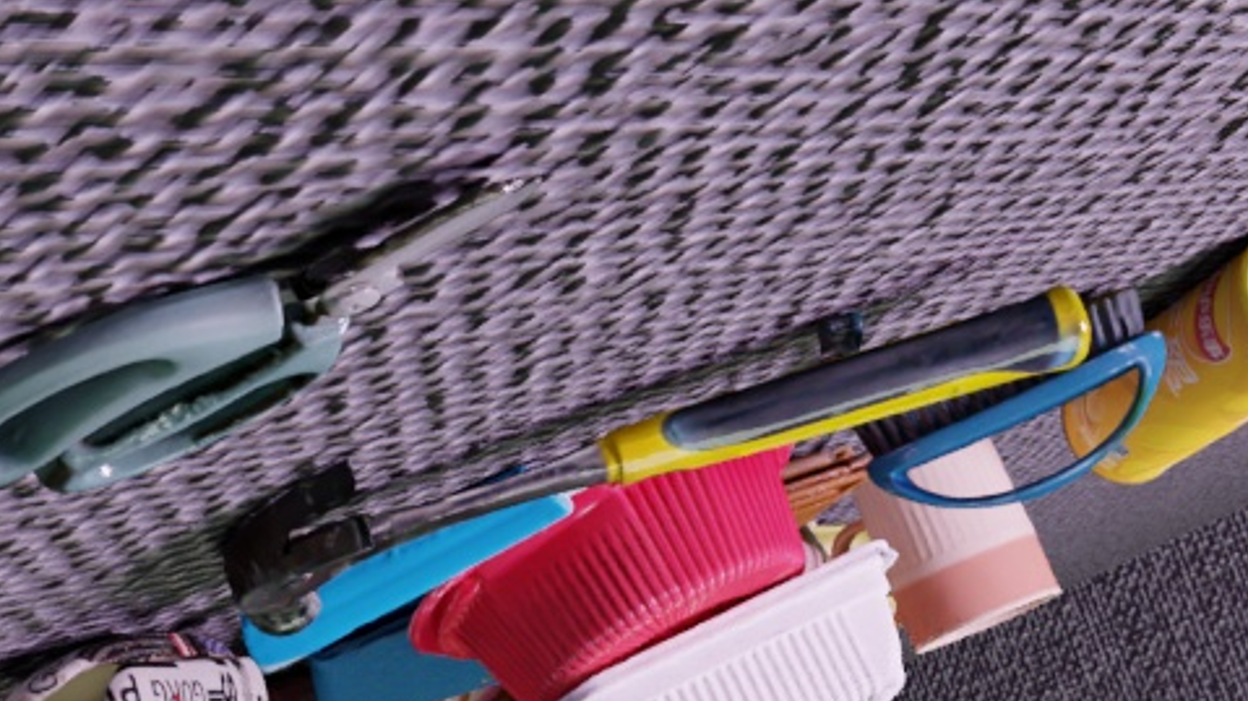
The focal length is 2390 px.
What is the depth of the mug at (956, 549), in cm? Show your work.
Edges: (921, 466), (990, 628)
Physical span parallel to the image plane ≈ 9.4 cm
Apparent span = √((990 − 921)² + (628 − 466)²) = 176 px
Distance from the camera = focal length × physical span / apparent span = 2390 × 9.4 / 176 = 127.6 cm
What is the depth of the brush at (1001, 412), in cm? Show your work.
Edges: (870, 482), (1164, 339)
Physical span parallel to the image plane ≈ 14.5 cm
Apparent span = √((1164 − 870)² + (482 − 339)²) = 327 px
Distance from the camera = focal length × physical span / apparent span = 2390 × 14.5 / 327 = 106.0 cm
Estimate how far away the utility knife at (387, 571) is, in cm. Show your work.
Edges: (252, 656), (565, 493)
Physical span parallel to the image plane ≈ 13.8 cm
Apparent span = √((565 − 252)² + (656 − 493)²) = 353 px
Distance from the camera = focal length × physical span / apparent span = 2390 × 13.8 / 353 = 93.4 cm
